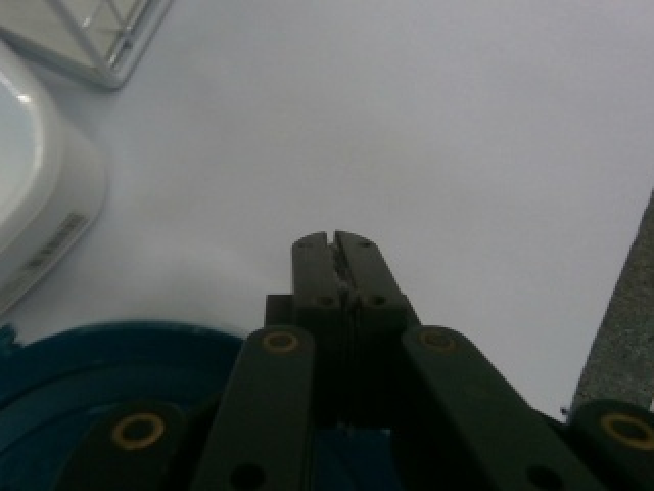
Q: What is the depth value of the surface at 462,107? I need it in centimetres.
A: ~20.2 cm.
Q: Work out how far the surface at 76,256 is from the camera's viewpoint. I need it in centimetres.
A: ~17.5 cm.
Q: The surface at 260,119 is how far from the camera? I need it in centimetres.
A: ~18.8 cm.
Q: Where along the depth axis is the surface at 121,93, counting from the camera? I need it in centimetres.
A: ~18.1 cm.
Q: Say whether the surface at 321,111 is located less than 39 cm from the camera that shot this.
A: Yep.
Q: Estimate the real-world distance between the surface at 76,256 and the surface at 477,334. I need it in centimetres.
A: ~17.2 cm.
